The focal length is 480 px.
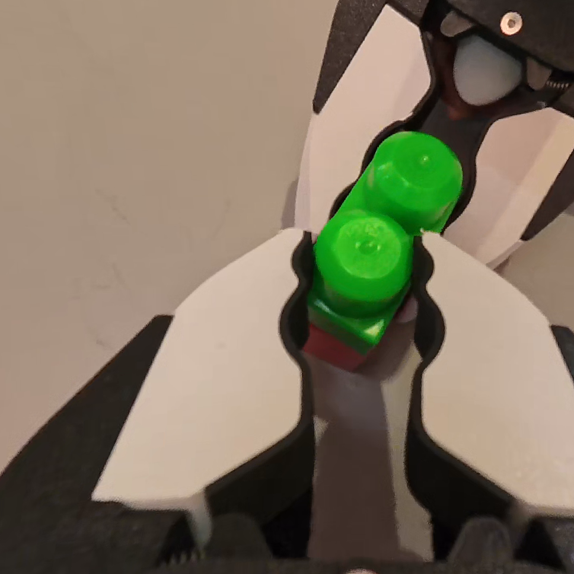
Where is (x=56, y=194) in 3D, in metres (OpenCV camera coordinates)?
(-0.089, -0.037, 0.208)

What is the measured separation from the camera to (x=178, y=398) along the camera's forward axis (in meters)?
0.081

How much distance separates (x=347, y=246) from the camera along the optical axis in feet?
0.399

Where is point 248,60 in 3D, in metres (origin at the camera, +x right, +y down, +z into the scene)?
(-0.017, -0.110, 0.233)

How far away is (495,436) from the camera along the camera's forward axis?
0.223 ft

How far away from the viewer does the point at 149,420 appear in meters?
0.077

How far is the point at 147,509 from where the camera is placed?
6.6cm

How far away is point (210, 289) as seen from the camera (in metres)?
0.105

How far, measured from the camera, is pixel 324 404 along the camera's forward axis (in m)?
0.185

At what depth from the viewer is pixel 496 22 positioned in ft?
0.422

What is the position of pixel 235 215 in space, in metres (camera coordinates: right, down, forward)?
(-0.020, -0.031, 0.208)

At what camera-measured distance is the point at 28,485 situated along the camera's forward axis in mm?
71

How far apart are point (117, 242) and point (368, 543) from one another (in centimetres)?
14.8
